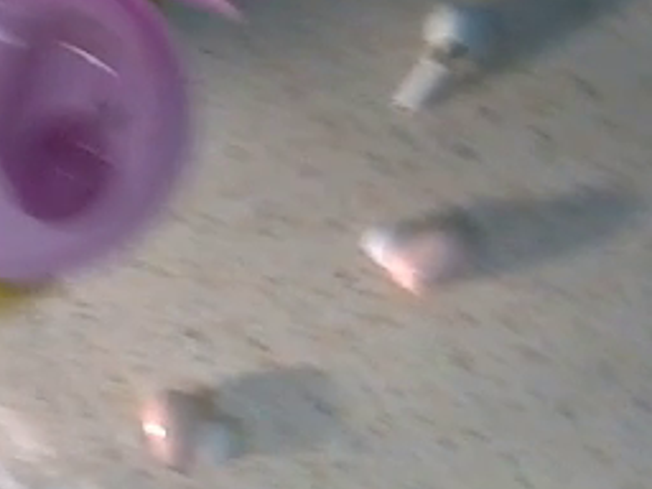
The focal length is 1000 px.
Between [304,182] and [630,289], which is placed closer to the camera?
[630,289]

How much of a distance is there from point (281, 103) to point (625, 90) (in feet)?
0.310

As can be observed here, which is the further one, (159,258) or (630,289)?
(159,258)

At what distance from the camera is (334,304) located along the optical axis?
0.288 m

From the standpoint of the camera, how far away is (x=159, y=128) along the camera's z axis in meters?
0.114

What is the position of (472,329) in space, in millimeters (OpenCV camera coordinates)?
(39, 23, 279)

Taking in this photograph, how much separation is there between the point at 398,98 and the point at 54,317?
0.125m

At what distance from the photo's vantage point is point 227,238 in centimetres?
29.8

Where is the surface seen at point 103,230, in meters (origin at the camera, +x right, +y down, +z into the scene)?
(-0.026, -0.002, 0.115)

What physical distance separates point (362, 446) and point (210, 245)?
0.073 metres

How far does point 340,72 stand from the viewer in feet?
0.975

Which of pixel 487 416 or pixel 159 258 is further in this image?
pixel 159 258

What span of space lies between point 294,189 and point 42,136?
18.0 centimetres

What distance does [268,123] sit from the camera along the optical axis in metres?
0.300

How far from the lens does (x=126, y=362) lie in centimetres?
30.0

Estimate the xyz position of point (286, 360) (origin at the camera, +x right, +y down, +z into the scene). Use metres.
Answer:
(-0.012, 0.033, 0.289)

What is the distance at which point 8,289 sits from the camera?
0.400ft

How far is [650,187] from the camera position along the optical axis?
0.901 feet

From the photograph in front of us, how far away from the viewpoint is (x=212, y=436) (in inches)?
11.18

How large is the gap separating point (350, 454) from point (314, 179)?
0.258ft
